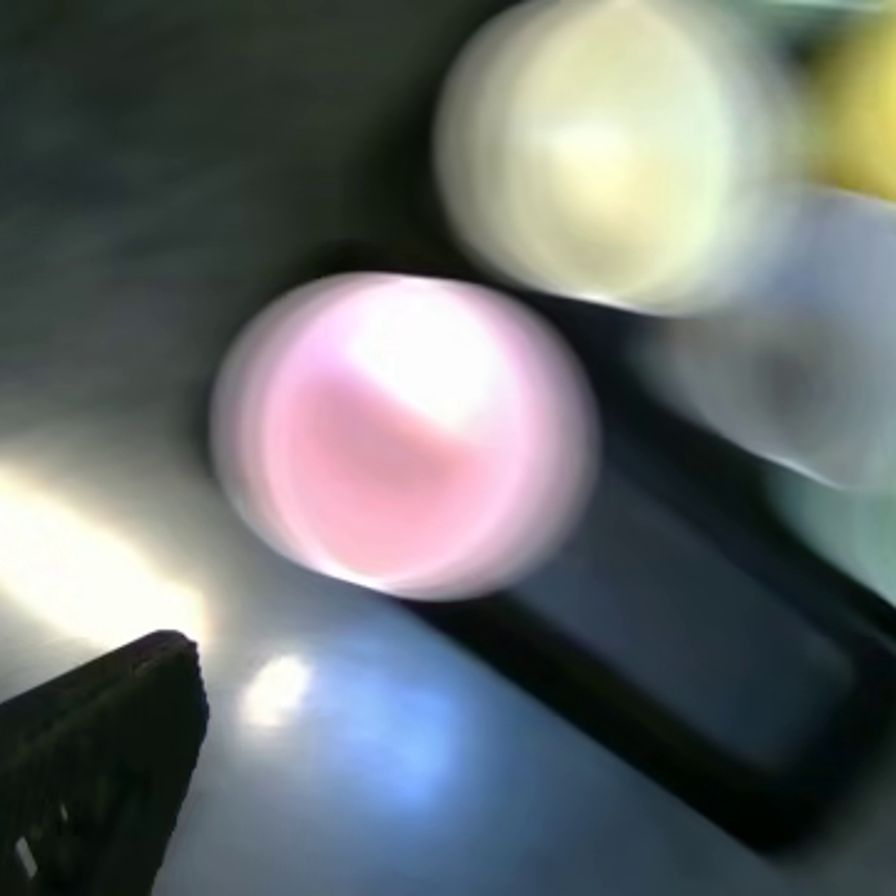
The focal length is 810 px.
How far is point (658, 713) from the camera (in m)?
0.310
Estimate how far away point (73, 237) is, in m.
0.254
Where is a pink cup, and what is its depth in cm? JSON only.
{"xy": [406, 436], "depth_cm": 21.5}
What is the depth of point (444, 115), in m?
0.276
